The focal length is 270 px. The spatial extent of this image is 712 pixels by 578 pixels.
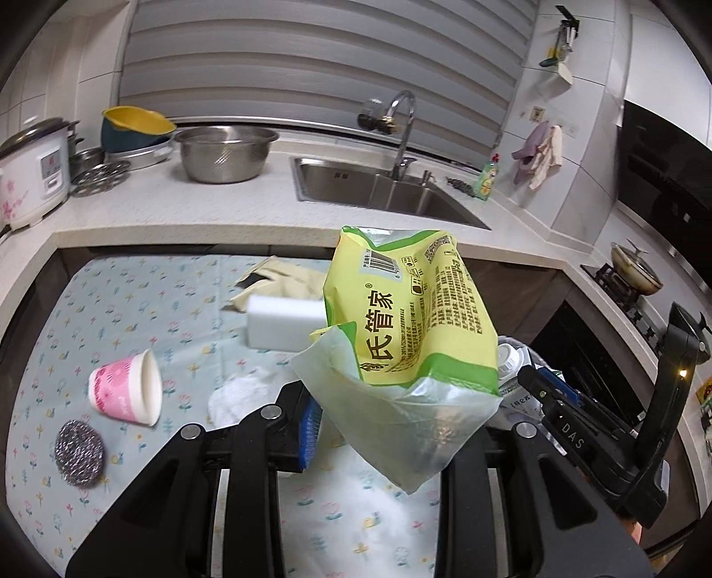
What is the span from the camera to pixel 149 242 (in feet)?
1.280

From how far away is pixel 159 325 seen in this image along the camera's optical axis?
313mm

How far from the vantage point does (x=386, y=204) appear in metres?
1.001

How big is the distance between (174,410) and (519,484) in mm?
320

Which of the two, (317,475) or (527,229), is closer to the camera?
(317,475)

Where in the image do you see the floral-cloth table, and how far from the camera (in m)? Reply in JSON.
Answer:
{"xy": [133, 311], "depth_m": 0.314}

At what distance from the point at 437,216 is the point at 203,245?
794 millimetres

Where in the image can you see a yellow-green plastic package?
[409, 320]

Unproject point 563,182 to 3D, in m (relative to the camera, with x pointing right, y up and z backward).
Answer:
(0.817, 0.420, -0.798)

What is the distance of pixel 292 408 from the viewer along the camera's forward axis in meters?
0.084

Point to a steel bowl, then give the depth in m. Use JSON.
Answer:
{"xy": [224, 153], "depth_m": 0.501}

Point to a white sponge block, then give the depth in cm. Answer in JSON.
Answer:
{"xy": [284, 320], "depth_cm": 30.6}

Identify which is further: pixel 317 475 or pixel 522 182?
pixel 522 182

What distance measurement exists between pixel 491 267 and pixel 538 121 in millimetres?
814

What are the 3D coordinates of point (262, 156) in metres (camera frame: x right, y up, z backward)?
(-0.230, 0.323, -0.587)

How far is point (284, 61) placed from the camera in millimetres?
681

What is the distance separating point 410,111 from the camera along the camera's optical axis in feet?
2.525

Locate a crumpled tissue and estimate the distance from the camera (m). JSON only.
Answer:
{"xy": [235, 395], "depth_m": 0.264}

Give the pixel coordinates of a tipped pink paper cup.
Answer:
(124, 391)

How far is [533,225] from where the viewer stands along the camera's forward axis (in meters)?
0.961

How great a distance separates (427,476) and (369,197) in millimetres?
1009

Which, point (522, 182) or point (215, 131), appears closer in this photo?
point (215, 131)

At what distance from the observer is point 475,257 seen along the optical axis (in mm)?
653
